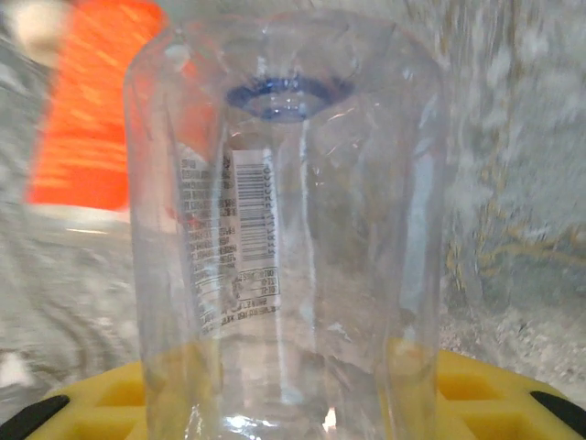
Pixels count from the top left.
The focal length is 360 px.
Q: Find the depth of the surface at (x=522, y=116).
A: 0.147 m
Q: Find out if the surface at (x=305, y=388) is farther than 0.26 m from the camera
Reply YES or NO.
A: NO
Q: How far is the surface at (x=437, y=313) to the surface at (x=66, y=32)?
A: 0.173 m
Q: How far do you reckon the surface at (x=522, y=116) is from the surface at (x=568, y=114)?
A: 0.017 m
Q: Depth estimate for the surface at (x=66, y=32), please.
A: 0.123 m
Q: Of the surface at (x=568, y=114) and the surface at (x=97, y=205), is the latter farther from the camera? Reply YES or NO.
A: NO
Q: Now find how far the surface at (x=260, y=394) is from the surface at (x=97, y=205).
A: 0.103 m
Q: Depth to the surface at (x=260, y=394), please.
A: 0.155 m
